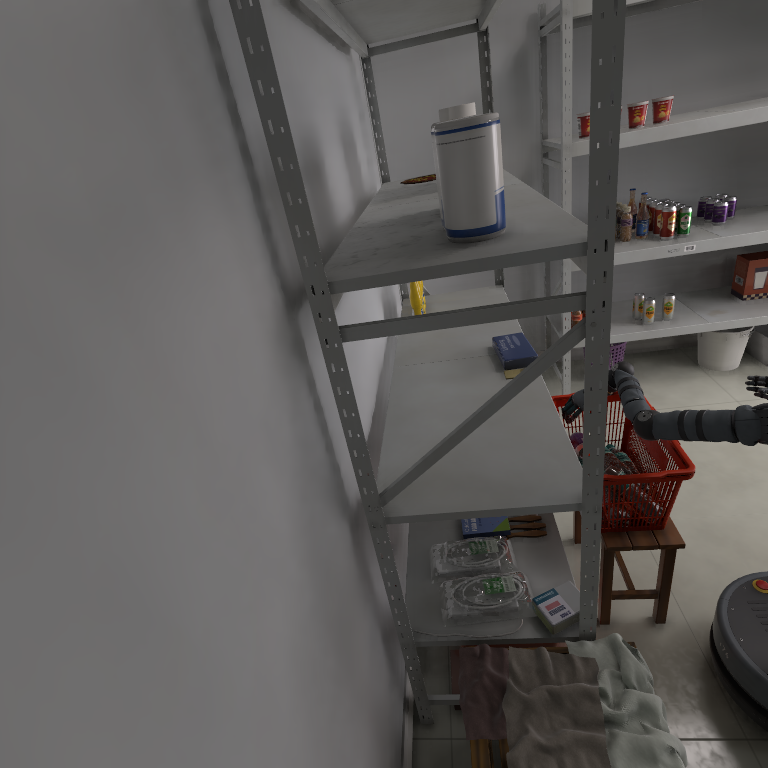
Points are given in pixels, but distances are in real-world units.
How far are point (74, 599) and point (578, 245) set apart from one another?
76.0 cm

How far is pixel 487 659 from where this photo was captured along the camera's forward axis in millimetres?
1168

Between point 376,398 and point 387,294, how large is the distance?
74.8 cm

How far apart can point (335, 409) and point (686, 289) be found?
2.844 meters

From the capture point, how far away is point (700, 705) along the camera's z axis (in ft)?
4.509

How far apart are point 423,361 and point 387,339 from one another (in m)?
0.336

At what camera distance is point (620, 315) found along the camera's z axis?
9.199 ft

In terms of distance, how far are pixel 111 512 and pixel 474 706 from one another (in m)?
1.041

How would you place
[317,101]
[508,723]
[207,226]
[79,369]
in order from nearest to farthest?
[79,369]
[207,226]
[508,723]
[317,101]

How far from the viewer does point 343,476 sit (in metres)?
1.063

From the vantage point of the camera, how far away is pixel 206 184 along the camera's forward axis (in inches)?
23.28

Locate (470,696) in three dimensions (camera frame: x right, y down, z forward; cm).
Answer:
(20.1, 72.6, 110.5)

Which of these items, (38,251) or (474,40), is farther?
(474,40)

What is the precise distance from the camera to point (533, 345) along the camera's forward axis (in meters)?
3.242

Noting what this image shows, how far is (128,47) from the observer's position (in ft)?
1.531

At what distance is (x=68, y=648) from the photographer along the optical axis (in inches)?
12.67

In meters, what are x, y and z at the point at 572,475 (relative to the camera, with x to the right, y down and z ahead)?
(0.424, 0.206, 1.070)

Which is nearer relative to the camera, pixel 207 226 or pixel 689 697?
pixel 207 226

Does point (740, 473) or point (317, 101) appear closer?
point (317, 101)

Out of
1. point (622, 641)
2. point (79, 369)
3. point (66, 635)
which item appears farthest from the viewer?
point (622, 641)

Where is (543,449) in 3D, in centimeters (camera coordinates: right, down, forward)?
(39.1, 16.1, 116.6)

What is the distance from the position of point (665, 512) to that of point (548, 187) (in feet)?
6.522

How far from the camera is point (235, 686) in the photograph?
52.2 centimetres
